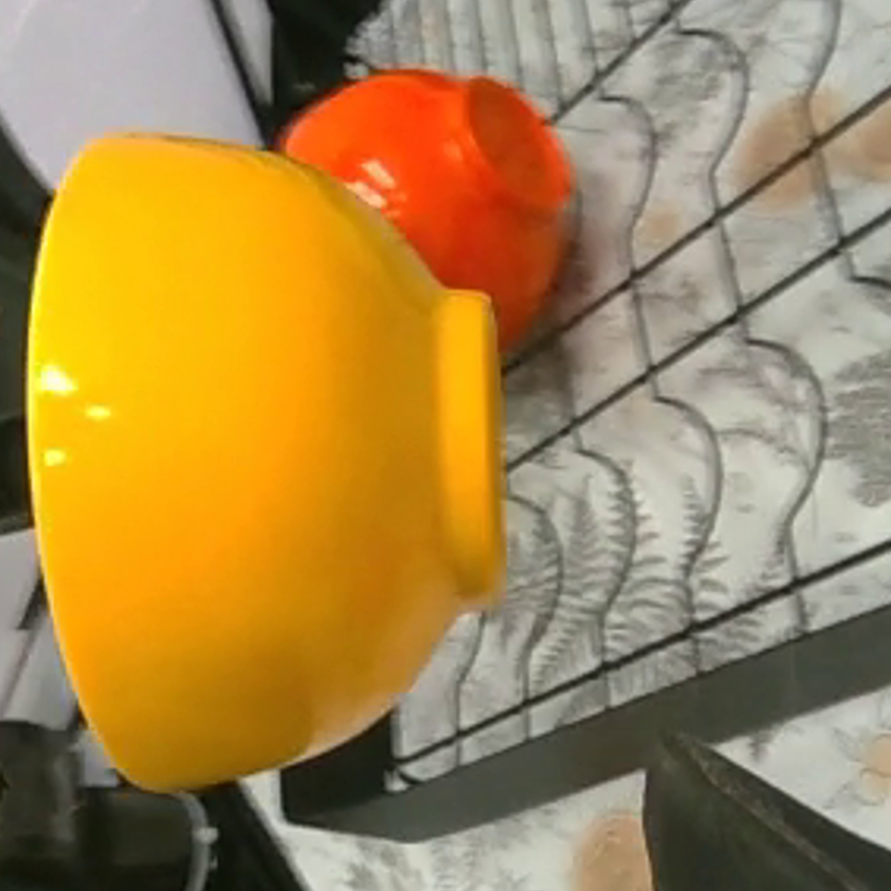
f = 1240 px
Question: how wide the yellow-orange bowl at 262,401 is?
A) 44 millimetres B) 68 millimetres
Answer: B

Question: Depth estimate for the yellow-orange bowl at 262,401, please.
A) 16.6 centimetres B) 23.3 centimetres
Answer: A

